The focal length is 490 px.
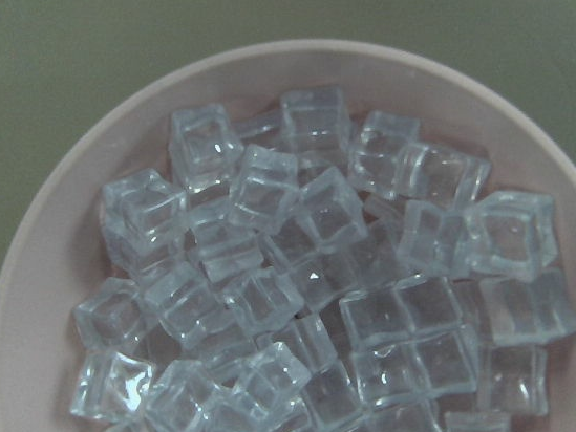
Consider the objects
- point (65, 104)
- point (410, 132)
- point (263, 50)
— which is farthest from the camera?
point (65, 104)

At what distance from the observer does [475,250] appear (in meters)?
0.165

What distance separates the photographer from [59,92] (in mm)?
256

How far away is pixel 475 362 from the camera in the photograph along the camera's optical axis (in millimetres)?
173

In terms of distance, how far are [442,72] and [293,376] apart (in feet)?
0.387

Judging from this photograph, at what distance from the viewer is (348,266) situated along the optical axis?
188 millimetres

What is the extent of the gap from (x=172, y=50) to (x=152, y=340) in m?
0.152

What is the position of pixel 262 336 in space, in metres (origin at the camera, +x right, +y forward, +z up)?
(-0.010, 0.187, -0.046)

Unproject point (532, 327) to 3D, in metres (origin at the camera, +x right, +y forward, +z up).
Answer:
(0.081, 0.161, -0.037)

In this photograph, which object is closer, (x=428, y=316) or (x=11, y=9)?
(x=428, y=316)

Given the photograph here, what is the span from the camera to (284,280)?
189 millimetres

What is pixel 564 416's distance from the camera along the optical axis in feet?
0.546

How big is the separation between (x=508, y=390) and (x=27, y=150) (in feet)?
0.814

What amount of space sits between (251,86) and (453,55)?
0.133 meters

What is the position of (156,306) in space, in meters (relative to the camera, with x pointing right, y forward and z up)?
(-0.049, 0.183, -0.034)

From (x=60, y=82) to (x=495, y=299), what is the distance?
0.764ft

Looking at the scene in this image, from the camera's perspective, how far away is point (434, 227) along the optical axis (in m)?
0.171

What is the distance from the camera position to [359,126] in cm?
18.0

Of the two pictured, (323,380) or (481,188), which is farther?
(323,380)

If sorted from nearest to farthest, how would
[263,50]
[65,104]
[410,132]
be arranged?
[263,50] < [410,132] < [65,104]

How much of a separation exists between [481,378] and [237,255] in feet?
0.323

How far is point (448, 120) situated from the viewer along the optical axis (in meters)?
0.162
